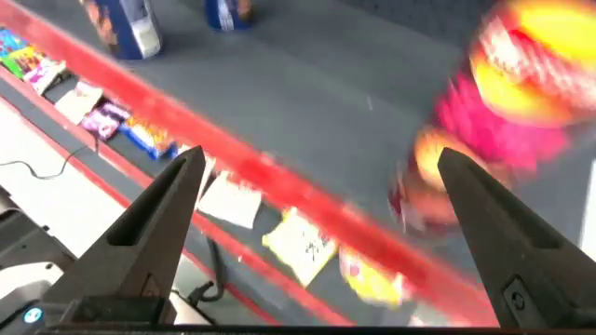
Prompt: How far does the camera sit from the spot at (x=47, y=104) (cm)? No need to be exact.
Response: 89 cm

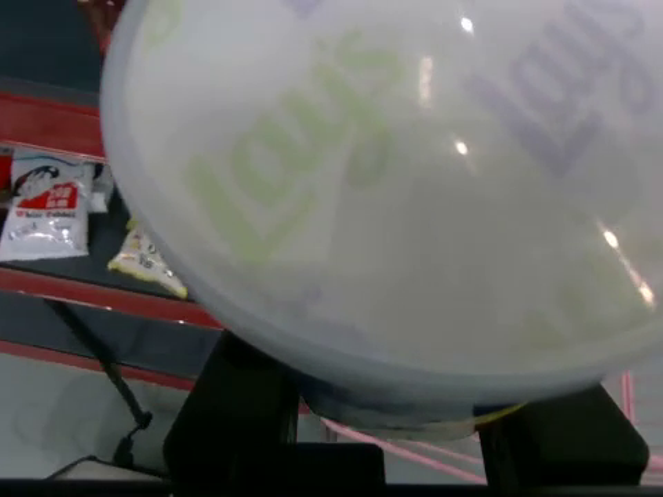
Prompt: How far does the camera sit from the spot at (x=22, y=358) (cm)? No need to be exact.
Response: 109 cm

